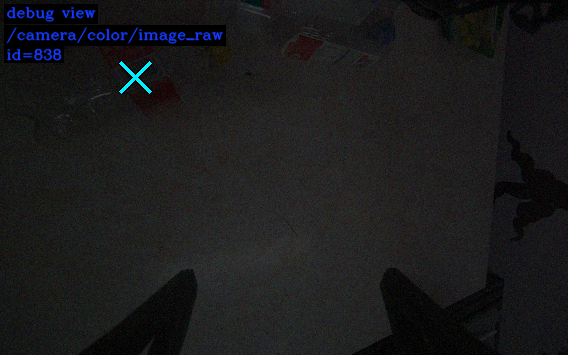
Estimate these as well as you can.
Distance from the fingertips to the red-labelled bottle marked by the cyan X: 17 centimetres.
